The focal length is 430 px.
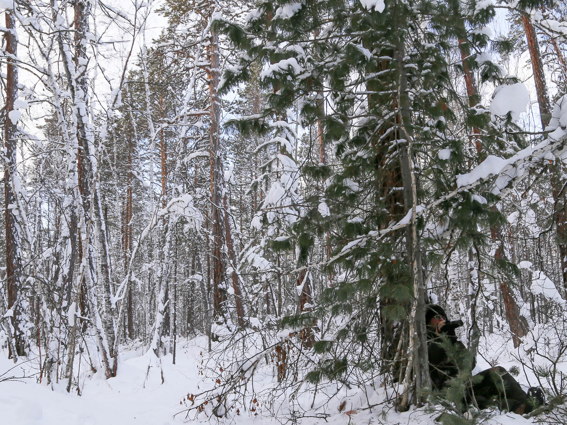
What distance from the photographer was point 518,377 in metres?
5.86

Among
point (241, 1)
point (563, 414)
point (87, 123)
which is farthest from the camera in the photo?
point (241, 1)

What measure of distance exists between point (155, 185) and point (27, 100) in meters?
4.87

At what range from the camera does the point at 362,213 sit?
4.61m

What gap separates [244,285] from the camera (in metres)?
11.7

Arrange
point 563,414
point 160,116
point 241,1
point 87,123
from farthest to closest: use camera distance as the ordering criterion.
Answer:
point 160,116
point 241,1
point 87,123
point 563,414

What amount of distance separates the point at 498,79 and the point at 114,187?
14.8m

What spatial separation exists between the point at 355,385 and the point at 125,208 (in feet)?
56.3

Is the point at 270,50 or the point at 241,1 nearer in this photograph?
the point at 270,50

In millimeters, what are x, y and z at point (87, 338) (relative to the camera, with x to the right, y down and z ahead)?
(-3610, 2312, 7478)

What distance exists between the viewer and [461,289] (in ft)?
34.0

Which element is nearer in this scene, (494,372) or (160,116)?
(494,372)

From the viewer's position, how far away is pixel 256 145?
1498 cm

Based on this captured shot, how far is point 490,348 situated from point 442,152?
27.6 ft

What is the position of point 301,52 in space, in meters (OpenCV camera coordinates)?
(0.17, -1.64, 4.57)

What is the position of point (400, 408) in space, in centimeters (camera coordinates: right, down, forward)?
(110, 187, 409)

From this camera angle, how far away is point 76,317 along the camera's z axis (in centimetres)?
579

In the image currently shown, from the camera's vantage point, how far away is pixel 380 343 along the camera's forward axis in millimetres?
4575

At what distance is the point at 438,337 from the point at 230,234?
7050 mm

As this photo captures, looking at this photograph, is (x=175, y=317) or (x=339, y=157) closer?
(x=339, y=157)

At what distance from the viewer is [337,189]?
14.8 ft

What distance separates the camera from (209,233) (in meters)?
9.70

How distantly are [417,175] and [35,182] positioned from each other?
10.4 meters
